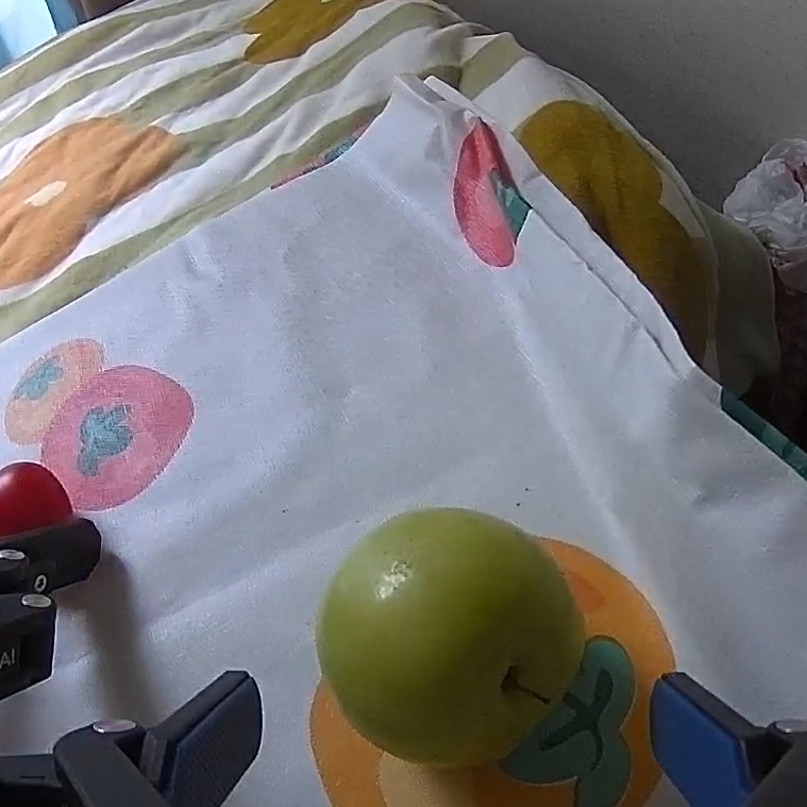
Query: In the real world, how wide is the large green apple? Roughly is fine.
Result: 0.05 m
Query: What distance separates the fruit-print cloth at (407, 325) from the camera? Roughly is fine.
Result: 0.25 m
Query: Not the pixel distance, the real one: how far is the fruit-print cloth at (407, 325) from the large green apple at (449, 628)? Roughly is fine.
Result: 0.15 m
